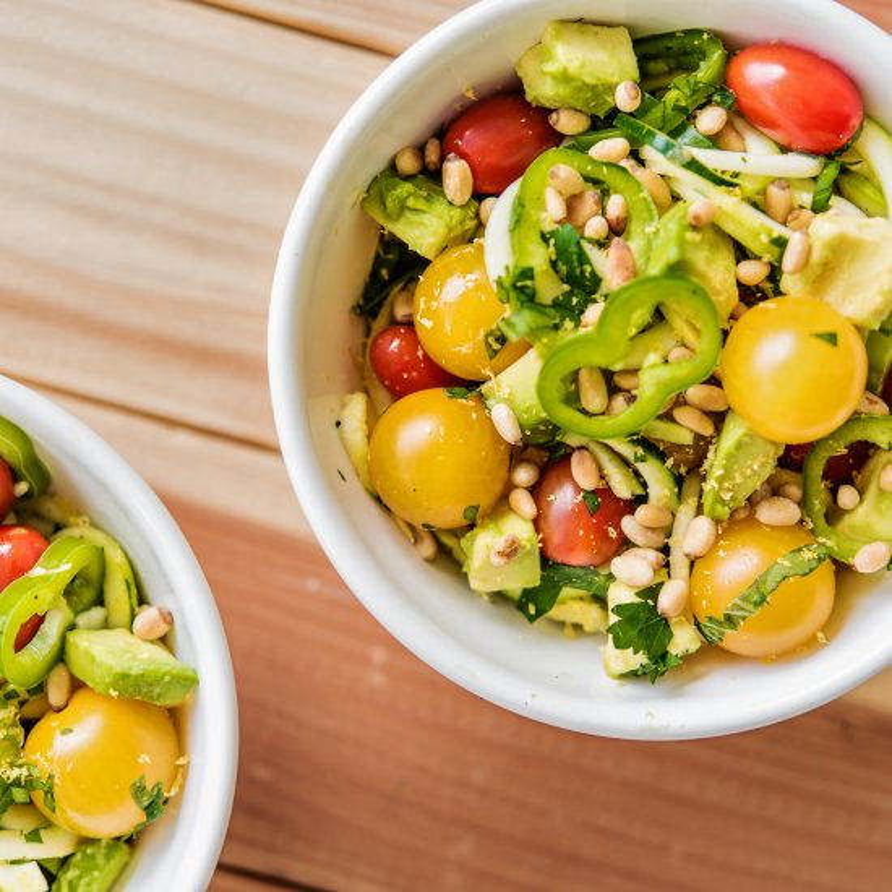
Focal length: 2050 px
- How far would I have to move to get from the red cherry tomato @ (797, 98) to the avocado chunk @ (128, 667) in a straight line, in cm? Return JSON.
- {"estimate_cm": 15.7}
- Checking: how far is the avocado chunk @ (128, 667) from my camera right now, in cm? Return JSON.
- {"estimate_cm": 37.4}
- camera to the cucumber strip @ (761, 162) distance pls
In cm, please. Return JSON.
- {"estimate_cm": 36.9}
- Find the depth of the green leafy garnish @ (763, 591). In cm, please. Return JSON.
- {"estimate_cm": 36.6}
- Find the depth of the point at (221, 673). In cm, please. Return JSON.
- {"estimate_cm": 37.6}
